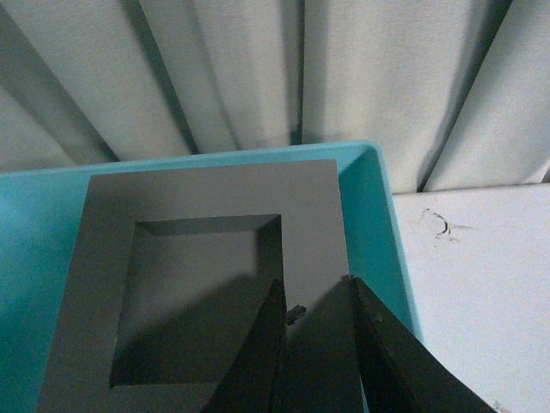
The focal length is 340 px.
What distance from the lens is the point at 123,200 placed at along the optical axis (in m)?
0.110

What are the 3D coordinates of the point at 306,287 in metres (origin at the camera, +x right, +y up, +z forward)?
(0.008, -0.021, 0.093)

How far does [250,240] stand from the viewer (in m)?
0.112

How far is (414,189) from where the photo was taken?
0.330 m

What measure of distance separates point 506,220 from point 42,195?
15.69 inches

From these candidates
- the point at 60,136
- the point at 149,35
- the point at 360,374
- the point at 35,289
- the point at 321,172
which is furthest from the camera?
the point at 35,289

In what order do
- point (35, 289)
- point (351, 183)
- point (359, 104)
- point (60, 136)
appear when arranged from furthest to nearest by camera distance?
point (35, 289), point (60, 136), point (351, 183), point (359, 104)

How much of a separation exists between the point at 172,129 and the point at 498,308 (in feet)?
0.931

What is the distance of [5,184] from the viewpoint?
0.905 feet

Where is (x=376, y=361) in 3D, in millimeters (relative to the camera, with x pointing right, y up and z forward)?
(22, -33, 75)

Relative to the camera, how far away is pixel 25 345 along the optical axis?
293 mm

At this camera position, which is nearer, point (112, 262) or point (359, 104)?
point (112, 262)

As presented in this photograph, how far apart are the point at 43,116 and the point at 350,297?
0.285m

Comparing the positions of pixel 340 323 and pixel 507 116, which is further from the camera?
pixel 507 116

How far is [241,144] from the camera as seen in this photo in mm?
262

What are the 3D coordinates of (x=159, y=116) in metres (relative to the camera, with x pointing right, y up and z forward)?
(-0.085, 0.069, 0.250)

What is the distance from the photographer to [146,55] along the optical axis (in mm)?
214

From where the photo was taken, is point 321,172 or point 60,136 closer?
point 321,172

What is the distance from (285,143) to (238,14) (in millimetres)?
105

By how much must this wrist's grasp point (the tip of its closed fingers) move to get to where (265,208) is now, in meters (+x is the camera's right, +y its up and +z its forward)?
(-0.011, 0.023, 0.003)

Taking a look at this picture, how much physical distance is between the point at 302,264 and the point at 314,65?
0.494ft

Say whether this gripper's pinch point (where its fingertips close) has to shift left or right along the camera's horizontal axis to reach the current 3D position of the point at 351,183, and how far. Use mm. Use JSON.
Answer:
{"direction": "right", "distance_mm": 48}

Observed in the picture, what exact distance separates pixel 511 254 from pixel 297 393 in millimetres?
273

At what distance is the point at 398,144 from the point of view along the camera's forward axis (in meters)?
0.270

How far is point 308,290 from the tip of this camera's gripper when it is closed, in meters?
0.008

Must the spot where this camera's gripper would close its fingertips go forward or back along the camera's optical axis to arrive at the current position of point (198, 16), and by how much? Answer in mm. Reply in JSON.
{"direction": "forward", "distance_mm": 79}

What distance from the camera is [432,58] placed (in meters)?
0.209
